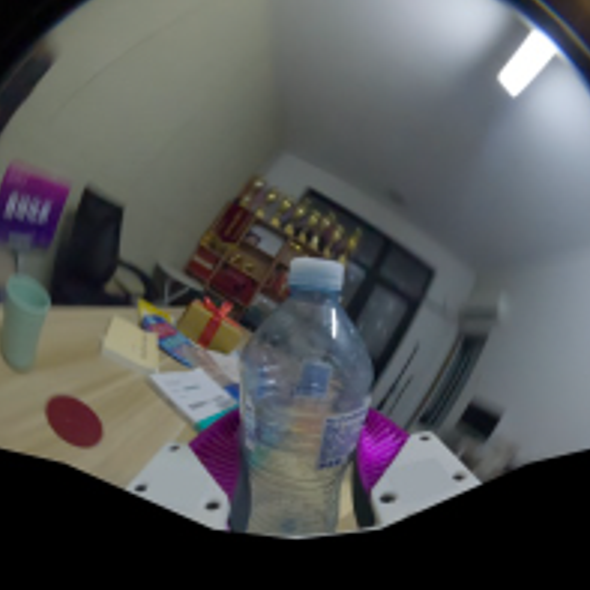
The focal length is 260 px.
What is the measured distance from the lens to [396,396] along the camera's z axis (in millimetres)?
3626

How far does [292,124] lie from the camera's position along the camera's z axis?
287.4cm

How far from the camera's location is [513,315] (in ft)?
7.631

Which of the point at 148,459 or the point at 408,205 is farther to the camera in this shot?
the point at 408,205

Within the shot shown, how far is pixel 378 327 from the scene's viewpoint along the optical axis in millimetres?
3726

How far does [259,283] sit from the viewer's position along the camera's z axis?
3.334 meters

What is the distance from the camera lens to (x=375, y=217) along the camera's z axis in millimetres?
3673

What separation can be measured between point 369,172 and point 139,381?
11.198 ft

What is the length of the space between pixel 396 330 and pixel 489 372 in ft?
5.331

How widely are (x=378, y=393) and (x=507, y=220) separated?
3.044 m

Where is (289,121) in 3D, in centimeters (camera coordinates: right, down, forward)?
(-8.4, -225.2, 284.4)

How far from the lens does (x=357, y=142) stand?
261.3 centimetres

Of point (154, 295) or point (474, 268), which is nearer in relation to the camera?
point (154, 295)

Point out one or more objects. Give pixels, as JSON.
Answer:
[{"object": "cup", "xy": [25, 321]}, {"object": "water bottle", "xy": [300, 387]}, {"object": "table", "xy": [22, 411]}]

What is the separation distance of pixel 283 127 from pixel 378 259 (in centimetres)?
236.0

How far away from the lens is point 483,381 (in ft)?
7.746

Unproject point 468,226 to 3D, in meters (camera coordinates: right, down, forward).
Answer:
(2.213, -0.897, 2.718)
